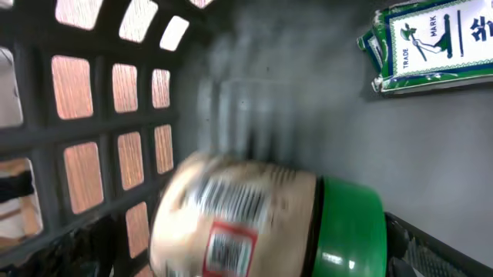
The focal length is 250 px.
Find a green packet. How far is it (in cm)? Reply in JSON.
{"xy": [434, 33], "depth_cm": 8.8}
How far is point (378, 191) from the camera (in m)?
0.131
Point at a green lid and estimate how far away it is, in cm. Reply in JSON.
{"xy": [351, 249], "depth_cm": 7.4}
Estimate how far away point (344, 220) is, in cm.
7.9
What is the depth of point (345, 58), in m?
0.124
